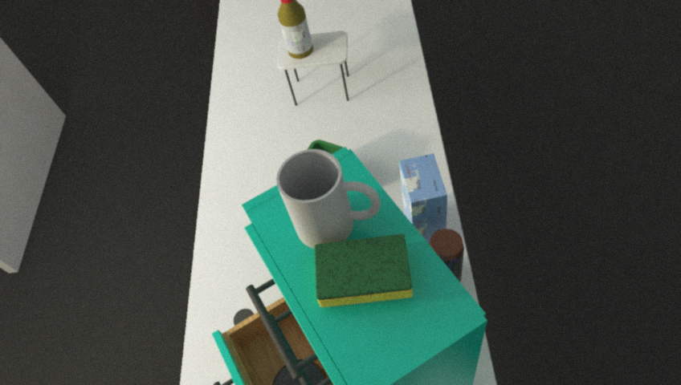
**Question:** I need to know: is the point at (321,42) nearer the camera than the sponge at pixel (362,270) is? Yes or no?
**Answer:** No

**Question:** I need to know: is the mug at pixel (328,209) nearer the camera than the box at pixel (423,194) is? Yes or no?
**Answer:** Yes

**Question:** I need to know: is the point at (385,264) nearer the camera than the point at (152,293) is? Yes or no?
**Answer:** Yes

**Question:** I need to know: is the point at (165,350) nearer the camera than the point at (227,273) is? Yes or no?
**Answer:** No

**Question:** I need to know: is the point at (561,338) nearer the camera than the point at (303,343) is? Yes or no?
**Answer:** No

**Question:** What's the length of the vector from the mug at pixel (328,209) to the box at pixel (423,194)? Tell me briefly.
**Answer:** My estimate is 15.8 in.

